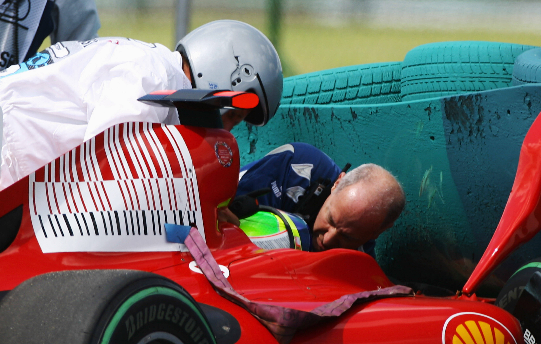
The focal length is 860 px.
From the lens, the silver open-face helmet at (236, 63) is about 6.8ft away.
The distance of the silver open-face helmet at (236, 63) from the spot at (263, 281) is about 2.1ft.
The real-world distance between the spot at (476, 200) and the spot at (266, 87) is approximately 1.9ft.
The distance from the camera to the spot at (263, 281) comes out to 5.3ft.
